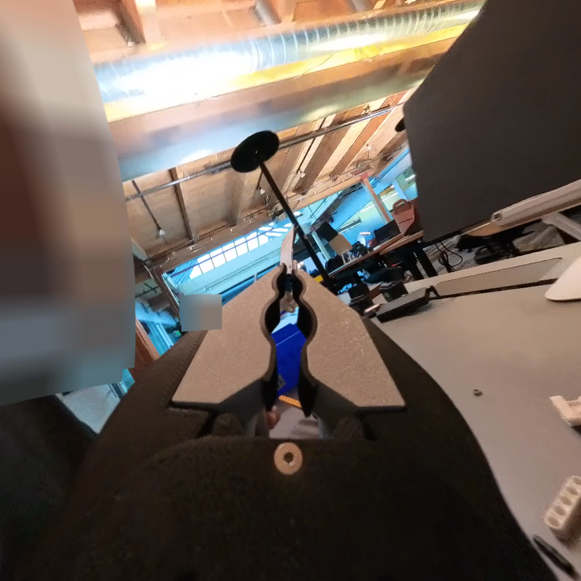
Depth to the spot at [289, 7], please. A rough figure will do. Roughly 220 cm.
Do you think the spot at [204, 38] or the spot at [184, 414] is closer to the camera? The spot at [184, 414] is closest.
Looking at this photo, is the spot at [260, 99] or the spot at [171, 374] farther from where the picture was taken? The spot at [260, 99] lies farther out.
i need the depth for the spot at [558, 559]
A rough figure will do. Looks like 13 cm.
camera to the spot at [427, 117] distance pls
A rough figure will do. Its depth is about 44 cm.
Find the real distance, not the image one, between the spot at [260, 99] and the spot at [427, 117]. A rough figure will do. 273 cm
